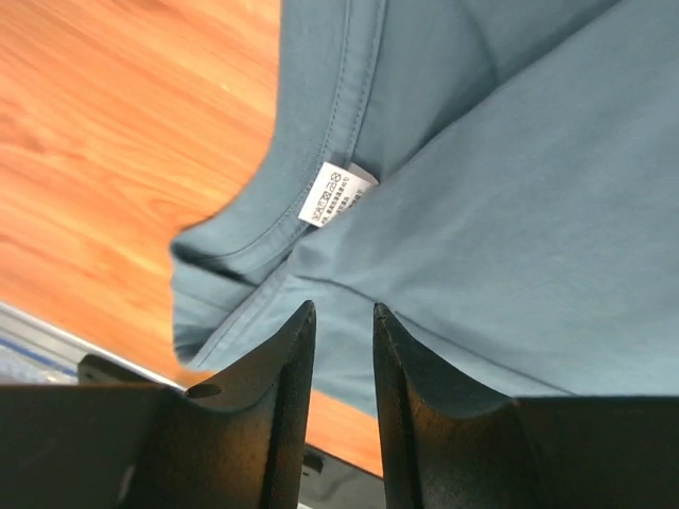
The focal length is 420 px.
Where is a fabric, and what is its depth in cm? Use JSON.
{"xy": [509, 212], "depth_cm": 14.2}
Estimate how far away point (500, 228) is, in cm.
14.8
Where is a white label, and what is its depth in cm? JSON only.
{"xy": [336, 193], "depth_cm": 15.0}
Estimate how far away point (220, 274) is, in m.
0.197
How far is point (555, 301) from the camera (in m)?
0.163
